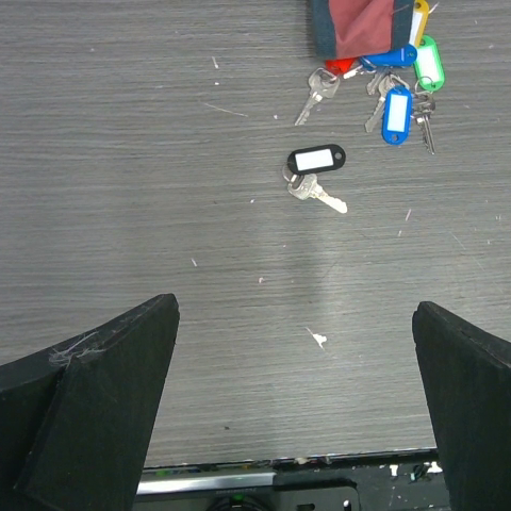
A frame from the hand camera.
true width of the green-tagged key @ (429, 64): 2.3 centimeters
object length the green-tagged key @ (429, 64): 4.3 centimeters
